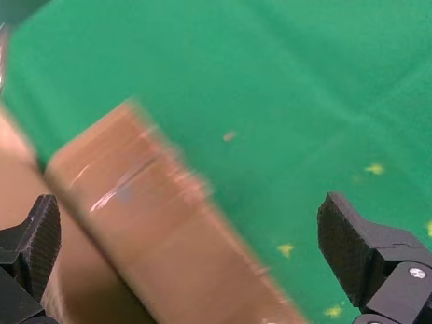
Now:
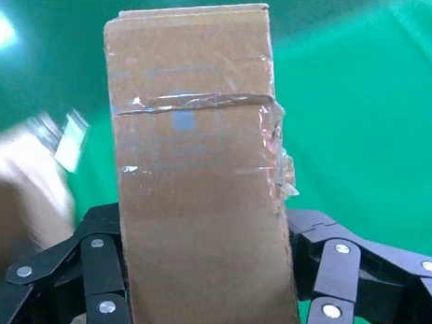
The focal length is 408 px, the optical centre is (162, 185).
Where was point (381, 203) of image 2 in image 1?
[348, 43]
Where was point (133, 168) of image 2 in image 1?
moved
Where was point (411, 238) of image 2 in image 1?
[390, 77]
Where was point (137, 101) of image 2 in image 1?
moved
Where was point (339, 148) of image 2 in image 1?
out of view
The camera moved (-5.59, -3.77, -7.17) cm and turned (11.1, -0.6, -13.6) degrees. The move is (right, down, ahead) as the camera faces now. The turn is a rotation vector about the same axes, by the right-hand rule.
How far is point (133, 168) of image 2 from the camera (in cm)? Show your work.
In image 1: it moved, so can't triangulate
Depth ≈ 12.1 cm
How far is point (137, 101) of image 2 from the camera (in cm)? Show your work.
In image 1: it moved, so can't triangulate
Depth ≈ 12.1 cm
